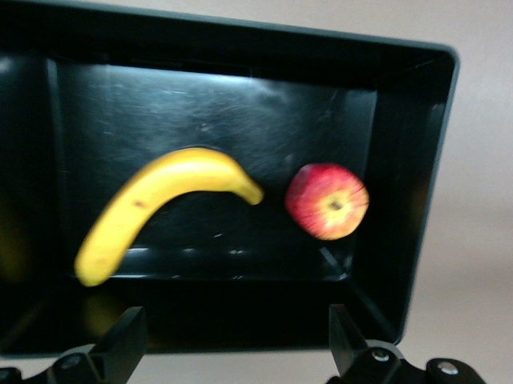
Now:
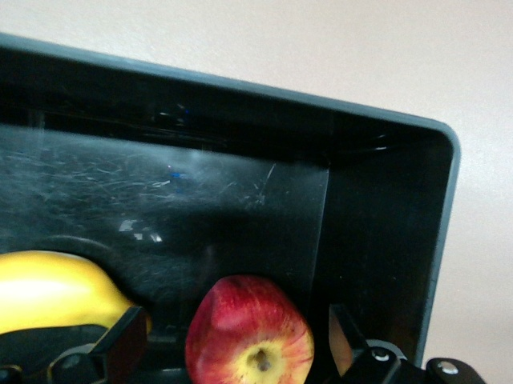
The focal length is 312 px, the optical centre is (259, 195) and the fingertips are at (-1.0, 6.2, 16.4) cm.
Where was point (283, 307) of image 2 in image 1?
[348, 173]
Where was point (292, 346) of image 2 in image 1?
[355, 195]
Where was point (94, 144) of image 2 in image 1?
[221, 80]
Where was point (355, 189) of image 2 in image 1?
[394, 101]
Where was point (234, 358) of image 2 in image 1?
[321, 200]
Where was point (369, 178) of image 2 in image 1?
[404, 90]
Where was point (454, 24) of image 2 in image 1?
out of view
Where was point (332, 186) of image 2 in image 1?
[378, 102]
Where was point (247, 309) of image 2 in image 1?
[328, 173]
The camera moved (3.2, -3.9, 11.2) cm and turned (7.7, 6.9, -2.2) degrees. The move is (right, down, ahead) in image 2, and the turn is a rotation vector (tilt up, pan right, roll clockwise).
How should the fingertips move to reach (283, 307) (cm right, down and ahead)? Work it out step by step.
In image 1: (348, 173)
Lens distortion: small
Corrected for the turn = (348, 173) rotated by (-7.7, -6.9, 2.2) degrees = (308, 218)
Parallax in y = 218 − 307 = -89 px
Pixels from centre = 218 − 195 = 23 px
Depth = (focal length × move down − pixels from centre × move ahead) ÷ parallax = (312 × (-3.9) − 23 × 11.2) ÷ (-89) = (-1216.8 − 257.6) ÷ (-89) = -1474.4 ÷ (-89) = 16.6 cm
Right of the camera = (x − centre x) × depth ÷ focal length = (283 − 259) × 16.6 ÷ 312 = 1.3 cm
Down from the camera = (y − centre y) × depth ÷ focal length = (307 − 195) × 16.6 ÷ 312 = 6.0 cm
Offset = (right, down, depth) − fingertips = (1.3, 6.0, 16.6) − (-1.0, 6.2, 16.4) = (2.3, -0.2, 0.2) cm
Between the fingers? maybe
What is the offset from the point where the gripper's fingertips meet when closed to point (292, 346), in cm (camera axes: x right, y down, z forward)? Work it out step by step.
In image 1: (355, 195)
Lens distortion: small
Corrected for the turn = (355, 195) rotated by (-7.7, -6.9, 2.2) degrees = (315, 240)
Parallax in y = 240 − 346 = -106 px
Pixels from centre = 240 − 195 = 45 px
Depth = (focal length × move down − pixels from centre × move ahead) ÷ parallax = (312 × (-3.9) − 45 × 11.2) ÷ (-106) = (-1216.8 − 504) ÷ (-106) = -1720.8 ÷ (-106) = 16.2 cm
Right of the camera = (x − centre x) × depth ÷ focal length = (292 − 259) × 16.2 ÷ 312 = 1.7 cm
Down from the camera = (y − centre y) × depth ÷ focal length = (346 − 195) × 16.2 ÷ 312 = 7.8 cm
Offset = (right, down, depth) − fingertips = (1.7, 7.8, 16.2) − (-1.0, 6.2, 16.4) = (2.7, 1.6, -0.2) cm
Between the fingers? maybe
